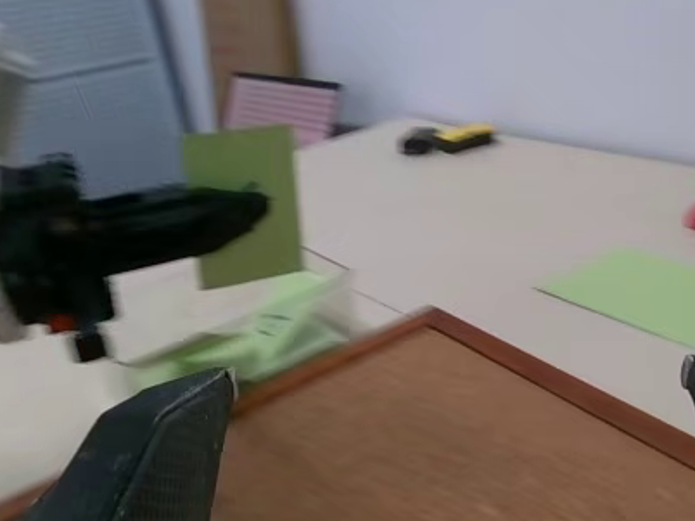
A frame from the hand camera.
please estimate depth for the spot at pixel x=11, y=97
0.247 meters
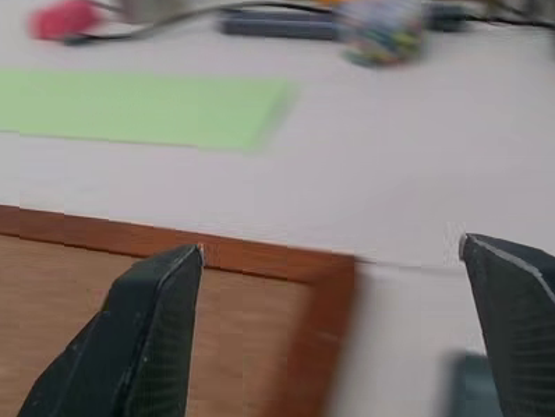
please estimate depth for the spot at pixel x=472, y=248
0.102 meters
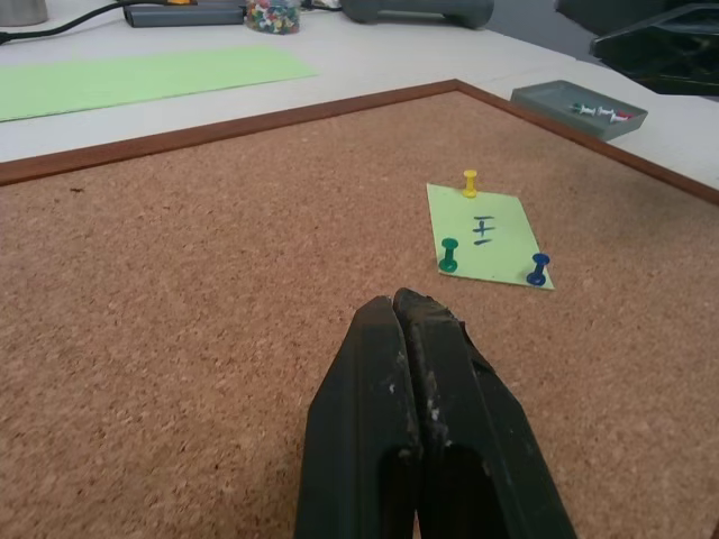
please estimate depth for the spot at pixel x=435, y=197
0.233 meters
